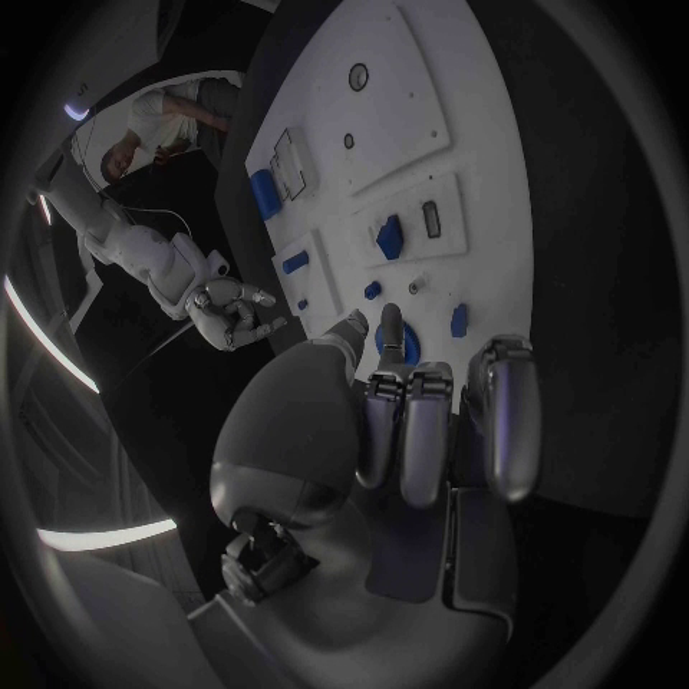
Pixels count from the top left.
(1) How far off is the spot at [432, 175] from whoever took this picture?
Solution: 12.8cm
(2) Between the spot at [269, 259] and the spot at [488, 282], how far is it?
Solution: 40.2cm
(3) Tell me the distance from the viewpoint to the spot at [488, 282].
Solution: 13.6cm
